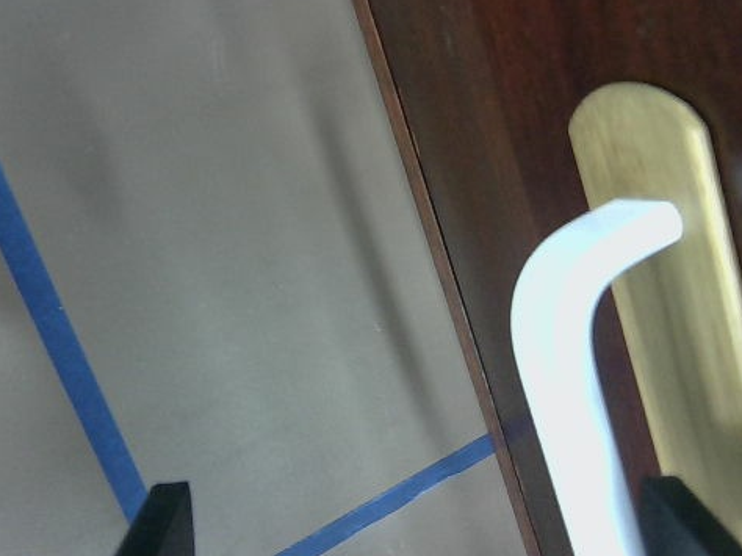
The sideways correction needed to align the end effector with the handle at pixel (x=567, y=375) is 1.1 in right.
